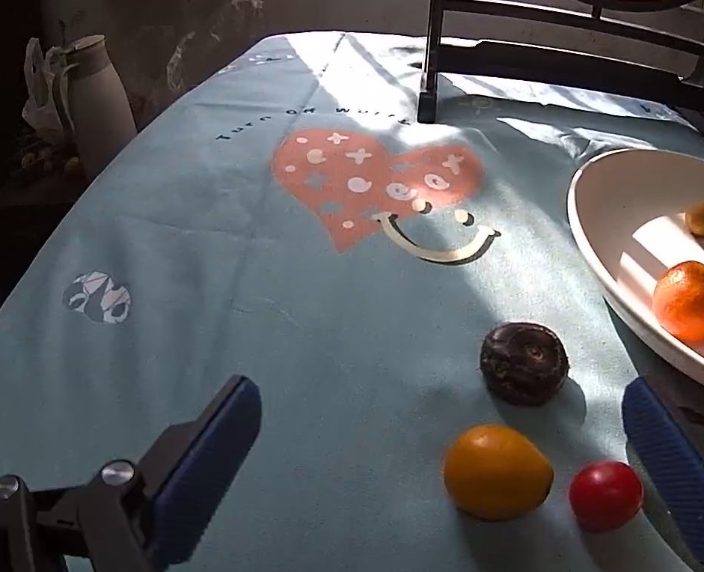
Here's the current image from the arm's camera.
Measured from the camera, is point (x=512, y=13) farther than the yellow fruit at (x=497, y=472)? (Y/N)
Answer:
Y
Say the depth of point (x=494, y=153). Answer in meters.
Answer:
0.349 m
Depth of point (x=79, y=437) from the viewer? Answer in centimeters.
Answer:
18.9 cm
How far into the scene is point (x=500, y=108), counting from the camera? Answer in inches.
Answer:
16.4 in
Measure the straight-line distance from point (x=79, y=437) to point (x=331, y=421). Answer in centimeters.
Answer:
12.8 cm
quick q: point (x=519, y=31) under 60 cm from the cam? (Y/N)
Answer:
N
